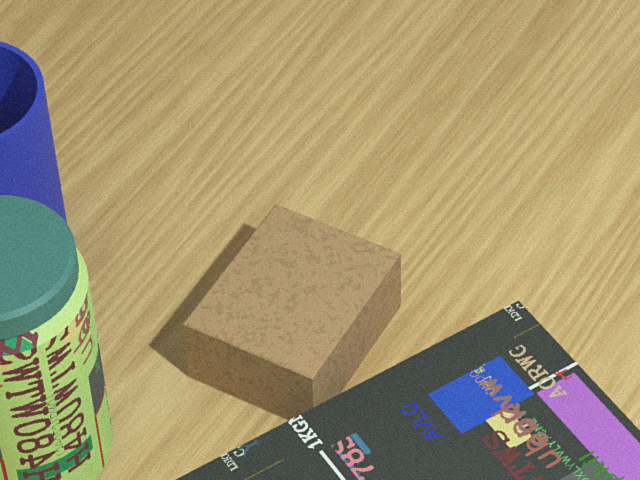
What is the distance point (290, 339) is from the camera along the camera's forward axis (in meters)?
0.954

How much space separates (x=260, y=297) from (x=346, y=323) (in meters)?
0.042

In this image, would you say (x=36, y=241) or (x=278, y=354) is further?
(x=278, y=354)

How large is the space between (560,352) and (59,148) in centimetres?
28.8

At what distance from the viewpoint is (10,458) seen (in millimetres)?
908

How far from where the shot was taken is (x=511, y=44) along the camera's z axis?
1136 millimetres

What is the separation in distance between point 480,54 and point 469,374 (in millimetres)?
235

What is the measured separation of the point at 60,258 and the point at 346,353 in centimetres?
16.2

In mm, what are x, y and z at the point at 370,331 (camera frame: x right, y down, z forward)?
(23, 42, 989)

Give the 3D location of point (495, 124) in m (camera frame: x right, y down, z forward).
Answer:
(0.089, -0.059, 1.096)

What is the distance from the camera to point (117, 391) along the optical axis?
38.85 inches

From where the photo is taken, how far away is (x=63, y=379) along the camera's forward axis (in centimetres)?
88.5

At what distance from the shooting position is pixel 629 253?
103.5cm

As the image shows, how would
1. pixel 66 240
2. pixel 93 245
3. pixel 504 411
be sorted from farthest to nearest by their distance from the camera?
pixel 93 245, pixel 504 411, pixel 66 240

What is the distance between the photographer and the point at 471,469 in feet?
3.026

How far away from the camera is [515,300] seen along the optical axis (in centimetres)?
101.7

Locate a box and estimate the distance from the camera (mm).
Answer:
(293,314), 964 mm

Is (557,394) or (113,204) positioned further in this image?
(113,204)
